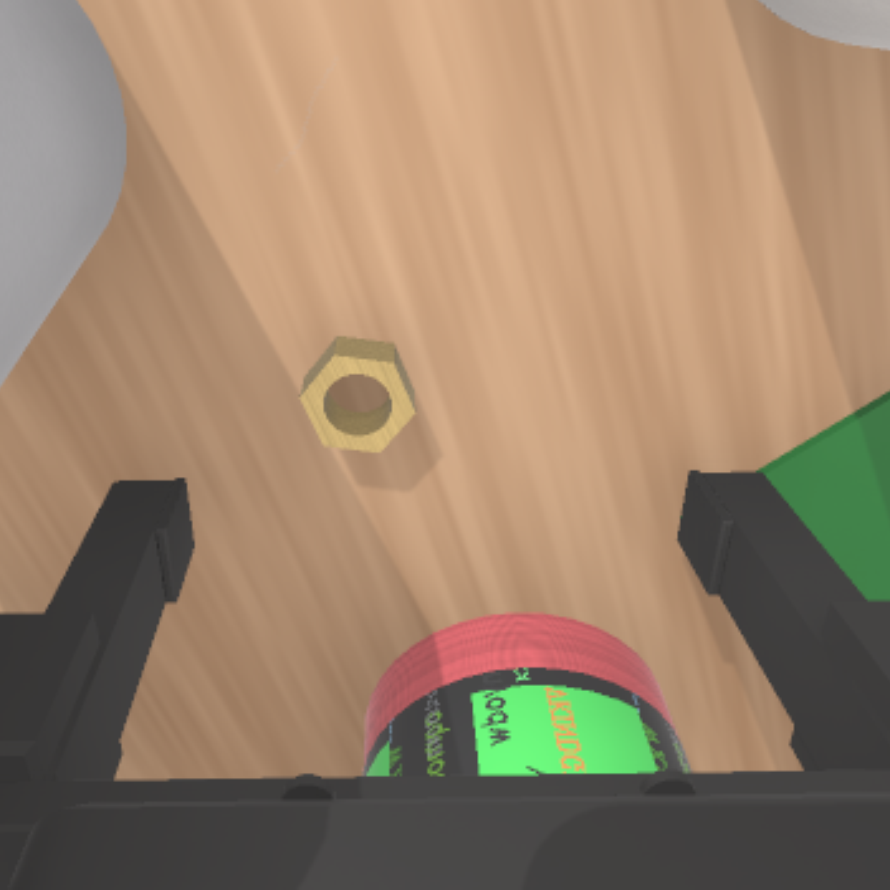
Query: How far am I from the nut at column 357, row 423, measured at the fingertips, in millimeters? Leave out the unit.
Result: 20
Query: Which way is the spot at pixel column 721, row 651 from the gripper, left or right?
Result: right
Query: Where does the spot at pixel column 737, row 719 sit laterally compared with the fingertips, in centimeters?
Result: right: 6.4
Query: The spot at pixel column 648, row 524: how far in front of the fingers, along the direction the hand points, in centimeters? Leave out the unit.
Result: 0.5
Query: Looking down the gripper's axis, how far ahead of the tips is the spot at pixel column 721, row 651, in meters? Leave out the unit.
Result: 0.005
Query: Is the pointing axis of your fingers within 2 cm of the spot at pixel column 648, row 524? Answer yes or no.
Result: no
